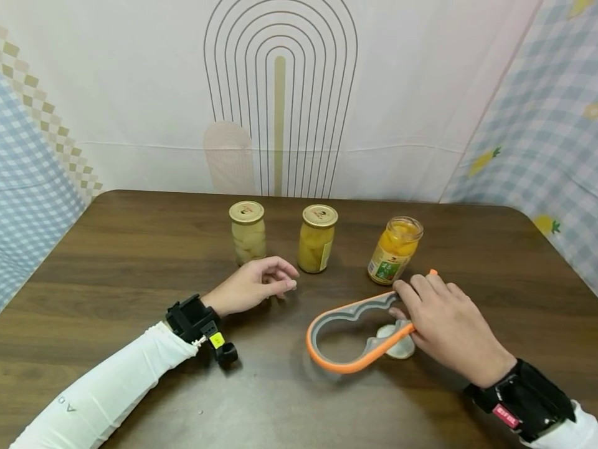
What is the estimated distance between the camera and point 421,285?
0.399 meters

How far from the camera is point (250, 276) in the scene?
428 millimetres

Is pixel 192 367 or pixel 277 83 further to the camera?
pixel 277 83

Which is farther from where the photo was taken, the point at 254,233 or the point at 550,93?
the point at 550,93

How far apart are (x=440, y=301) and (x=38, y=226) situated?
2.440 ft

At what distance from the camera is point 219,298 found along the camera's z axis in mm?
397

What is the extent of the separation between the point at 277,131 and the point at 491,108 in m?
0.378

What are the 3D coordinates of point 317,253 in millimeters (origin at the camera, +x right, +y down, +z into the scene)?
(31, 55, 523)

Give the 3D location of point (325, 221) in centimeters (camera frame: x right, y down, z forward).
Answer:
(4.0, -0.6, 46.0)

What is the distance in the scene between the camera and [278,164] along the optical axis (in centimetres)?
63.5

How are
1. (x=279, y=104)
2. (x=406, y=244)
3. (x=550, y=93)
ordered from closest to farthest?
(x=406, y=244)
(x=279, y=104)
(x=550, y=93)

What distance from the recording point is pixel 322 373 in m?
0.420

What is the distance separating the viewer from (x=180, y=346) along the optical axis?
358 millimetres

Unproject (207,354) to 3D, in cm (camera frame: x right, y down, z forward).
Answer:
(-13.2, 20.8, 42.1)

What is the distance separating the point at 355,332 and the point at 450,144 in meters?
0.457

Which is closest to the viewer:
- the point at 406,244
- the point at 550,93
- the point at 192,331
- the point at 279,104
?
the point at 192,331

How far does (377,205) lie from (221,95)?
0.440 metres

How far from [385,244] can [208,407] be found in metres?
0.356

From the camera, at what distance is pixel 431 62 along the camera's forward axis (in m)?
0.496

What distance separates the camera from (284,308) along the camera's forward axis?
0.490 m

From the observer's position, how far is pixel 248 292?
41.0 cm

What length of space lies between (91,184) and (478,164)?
2.829 ft

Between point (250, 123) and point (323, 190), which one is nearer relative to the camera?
point (250, 123)
